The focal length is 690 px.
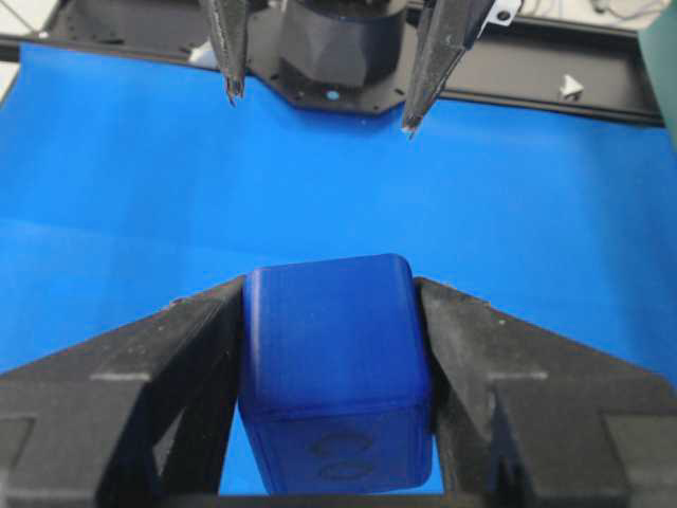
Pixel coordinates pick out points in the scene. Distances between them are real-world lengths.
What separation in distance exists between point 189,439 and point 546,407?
0.065 m

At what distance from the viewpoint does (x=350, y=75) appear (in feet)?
2.200

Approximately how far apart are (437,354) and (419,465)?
0.033 meters

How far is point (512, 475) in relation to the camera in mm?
80

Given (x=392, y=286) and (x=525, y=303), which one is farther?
(x=525, y=303)

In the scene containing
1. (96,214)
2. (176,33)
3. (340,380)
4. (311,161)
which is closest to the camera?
(340,380)

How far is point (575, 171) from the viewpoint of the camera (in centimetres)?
66.8

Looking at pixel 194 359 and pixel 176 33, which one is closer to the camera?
pixel 194 359

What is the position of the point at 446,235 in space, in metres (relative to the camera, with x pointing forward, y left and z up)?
(0.597, -0.098, 0.024)

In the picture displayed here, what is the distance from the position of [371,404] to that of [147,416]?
47 millimetres

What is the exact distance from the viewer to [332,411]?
12.3cm

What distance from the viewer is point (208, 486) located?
0.390 ft

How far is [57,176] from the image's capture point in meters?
0.581

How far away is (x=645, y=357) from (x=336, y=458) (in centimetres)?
48.2

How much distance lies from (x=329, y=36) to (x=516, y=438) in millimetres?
611

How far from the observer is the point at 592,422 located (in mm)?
79

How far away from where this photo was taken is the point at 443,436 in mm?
124

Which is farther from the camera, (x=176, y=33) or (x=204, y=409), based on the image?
(x=176, y=33)

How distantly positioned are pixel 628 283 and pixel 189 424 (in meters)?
0.547

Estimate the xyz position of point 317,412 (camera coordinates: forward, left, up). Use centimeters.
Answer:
(12.3, 0.3, -2.7)

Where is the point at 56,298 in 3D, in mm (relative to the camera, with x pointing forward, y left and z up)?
(509, 205, -27)

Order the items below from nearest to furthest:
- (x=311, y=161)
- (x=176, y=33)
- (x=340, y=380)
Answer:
(x=340, y=380), (x=311, y=161), (x=176, y=33)

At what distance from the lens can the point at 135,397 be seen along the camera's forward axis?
8.3 centimetres
